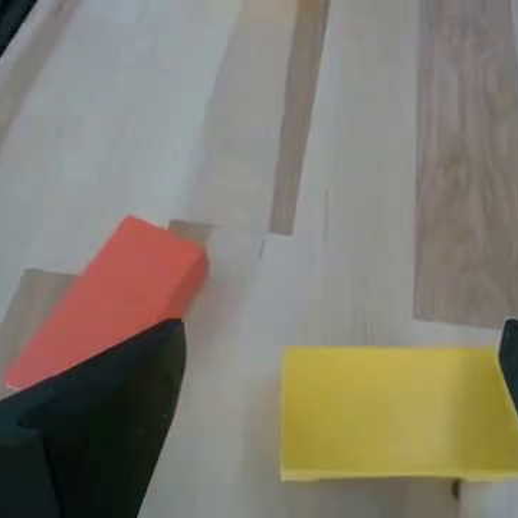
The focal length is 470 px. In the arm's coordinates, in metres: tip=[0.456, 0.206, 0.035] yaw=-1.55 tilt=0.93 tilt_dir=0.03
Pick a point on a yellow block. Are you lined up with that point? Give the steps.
Yellow block: at (397, 412)
Going straight down, the gripper lands at: (344, 352)
Gap right in the image ≈ 0.012 m
Gap up in the image ≈ -0.015 m
Image right, in the arm's axes = (cos(yaw), sin(yaw)) = (cos(-1.55), sin(-1.55)) = (0.021, -1.000)
Image up, in the arm's axes = (-sin(yaw), cos(yaw)) = (1.000, 0.021)
Move = gap right · image right + gap up · image up = 0.012 · (0.021, -1.000) + (-0.015) · (1.000, 0.021) = (-0.015, -0.012) m
Target = tip + move = (0.456, 0.206) + (-0.015, -0.012) = (0.441, 0.194) m
Distance to move = √((-0.015)² + (-0.012)²) = 0.019 m
Lined up (within 0.02 m)? 0.019 < 0.02, so yes
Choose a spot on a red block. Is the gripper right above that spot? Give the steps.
Red block: at (110, 307)
Going straight down, the gripper lands at: (344, 352)
Gap right in the image ≈ -0.066 m
Gap up in the image ≈ 0.017 m
Image right, in the arm's axes = (cos(yaw), sin(yaw)) = (cos(-1.55), sin(-1.55)) = (0.021, -1.000)
Image up, in the arm's axes = (-sin(yaw), cos(yaw)) = (1.000, 0.021)
Move = gap right · image right + gap up · image up = -0.066 · (0.021, -1.000) + 0.017 · (1.000, 0.021) = (0.016, 0.066) m
Target = tip + move = (0.456, 0.206) + (0.016, 0.066) = (0.472, 0.272) m
Distance to move = √(0.016² + 0.066²) = 0.068 m
Lined up (within 0.02 m)? 0.068 ≥ 0.02, so no
